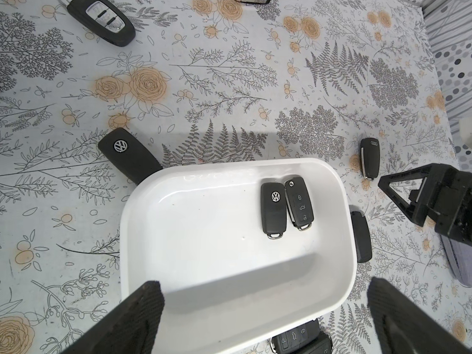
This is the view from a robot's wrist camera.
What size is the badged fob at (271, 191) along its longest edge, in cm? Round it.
7 centimetres
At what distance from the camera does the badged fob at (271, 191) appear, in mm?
285 millimetres
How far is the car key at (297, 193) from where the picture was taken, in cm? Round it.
30 centimetres
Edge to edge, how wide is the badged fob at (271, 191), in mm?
33 millimetres
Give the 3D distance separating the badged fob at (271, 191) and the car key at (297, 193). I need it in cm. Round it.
4 centimetres
